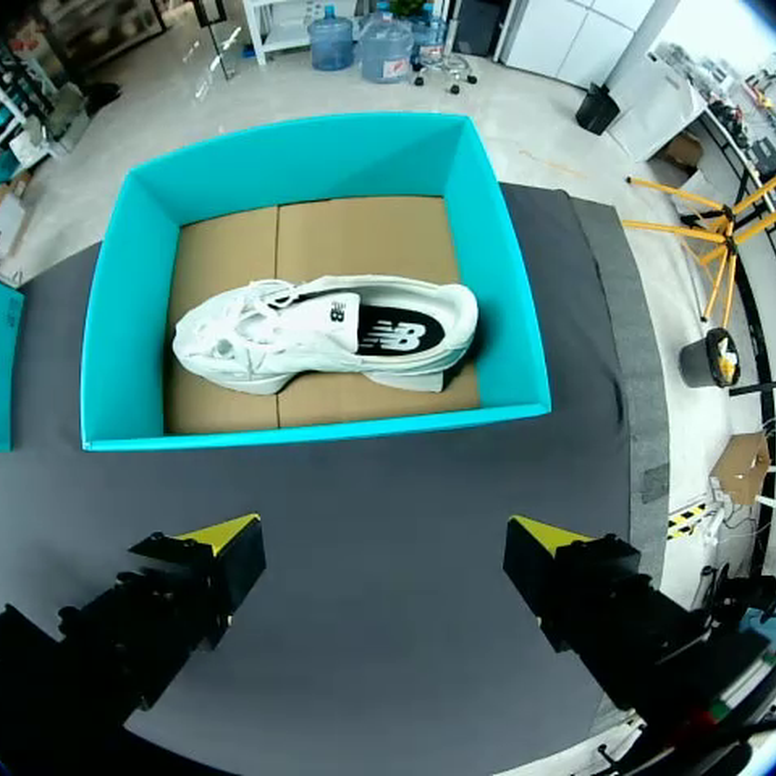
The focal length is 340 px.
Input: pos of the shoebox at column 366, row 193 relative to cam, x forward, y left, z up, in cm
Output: [36.6, 2.5, 25.4]
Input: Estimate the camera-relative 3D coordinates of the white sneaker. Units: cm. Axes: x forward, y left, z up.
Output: [30.3, -1.1, 6.1]
